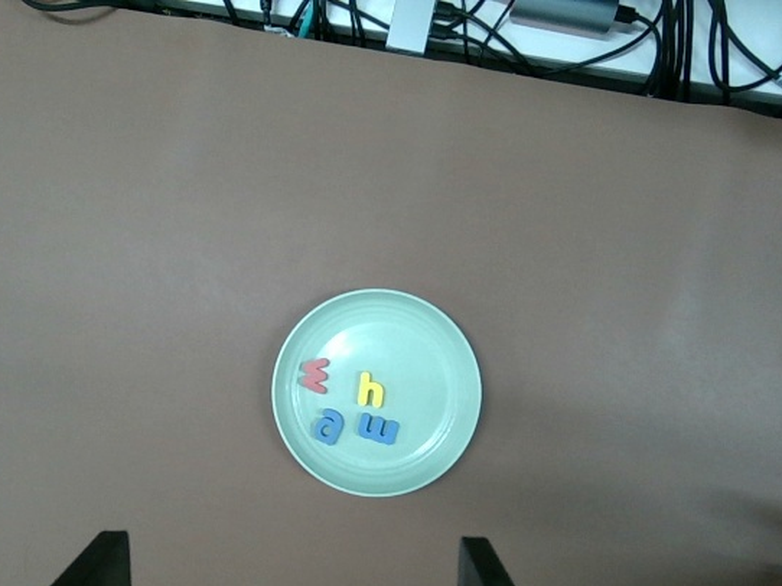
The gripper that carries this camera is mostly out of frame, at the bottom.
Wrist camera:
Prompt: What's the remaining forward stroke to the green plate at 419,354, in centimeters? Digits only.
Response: 39.0

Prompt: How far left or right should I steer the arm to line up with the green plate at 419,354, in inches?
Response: 3.8 to the right

